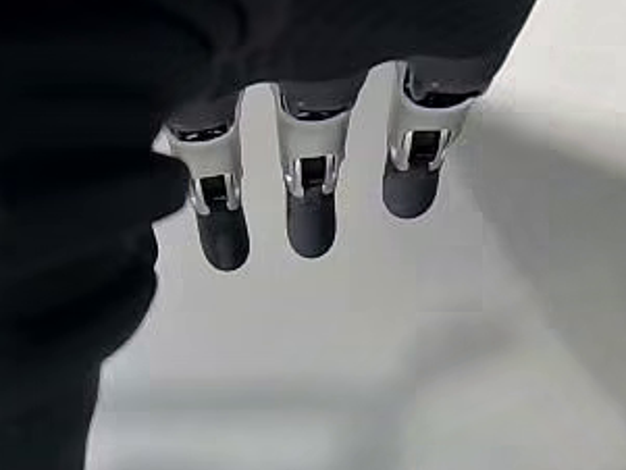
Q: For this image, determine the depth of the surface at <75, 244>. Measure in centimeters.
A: It's 5.6cm away.
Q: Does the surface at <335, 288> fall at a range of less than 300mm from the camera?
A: No.
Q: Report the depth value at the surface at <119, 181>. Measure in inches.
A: The camera is 2.3in from the surface at <119, 181>.
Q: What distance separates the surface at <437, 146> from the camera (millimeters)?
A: It's roughly 175mm from the lens.
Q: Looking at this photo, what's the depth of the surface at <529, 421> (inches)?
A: Somewhere near 22.2in.
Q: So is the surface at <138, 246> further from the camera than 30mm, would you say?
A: Yes.
